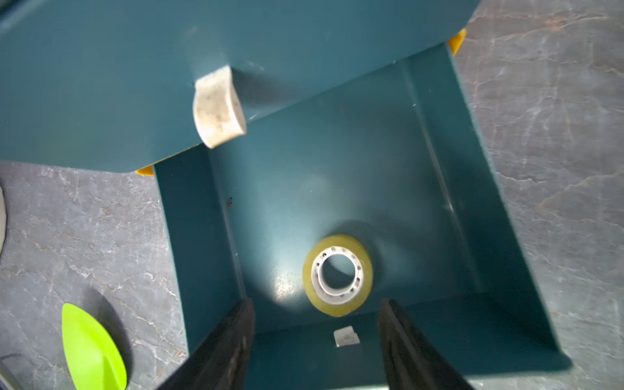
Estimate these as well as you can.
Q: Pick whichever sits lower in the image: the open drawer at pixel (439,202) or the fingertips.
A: the fingertips
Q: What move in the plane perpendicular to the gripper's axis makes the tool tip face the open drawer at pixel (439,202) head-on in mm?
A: right by 88, then up by 11
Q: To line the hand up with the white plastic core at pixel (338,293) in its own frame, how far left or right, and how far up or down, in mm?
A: right by 17, then down by 47
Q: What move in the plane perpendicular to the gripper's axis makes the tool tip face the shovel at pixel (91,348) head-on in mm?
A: left by 229, then down by 148
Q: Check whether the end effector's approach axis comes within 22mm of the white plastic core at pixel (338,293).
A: no
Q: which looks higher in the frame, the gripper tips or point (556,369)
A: the gripper tips
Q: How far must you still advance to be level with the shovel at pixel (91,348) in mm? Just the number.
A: 68
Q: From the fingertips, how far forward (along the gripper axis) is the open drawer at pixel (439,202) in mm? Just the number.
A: 73
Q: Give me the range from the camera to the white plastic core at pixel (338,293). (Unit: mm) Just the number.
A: 160
